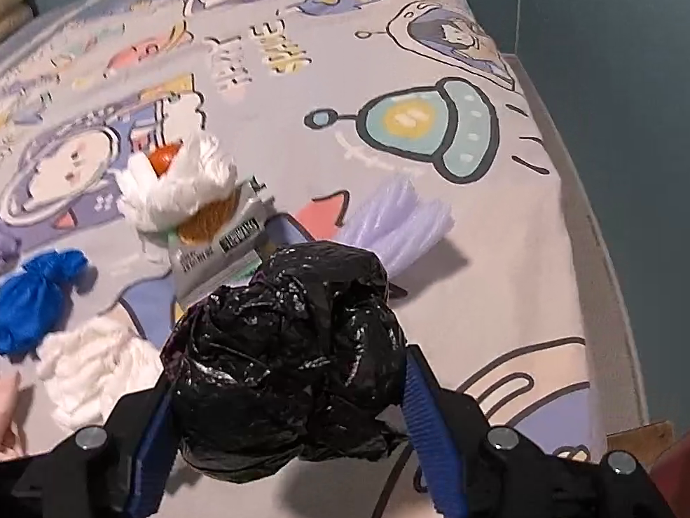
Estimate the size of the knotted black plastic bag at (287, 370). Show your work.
Actual span ≈ 5.4 cm
Edges: (268, 260), (302, 458)
Span in pixels = √((302 − 268)² + (458 − 260)²) = 201 px
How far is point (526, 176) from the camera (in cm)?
28.7
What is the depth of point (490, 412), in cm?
17.7
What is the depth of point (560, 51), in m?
0.949
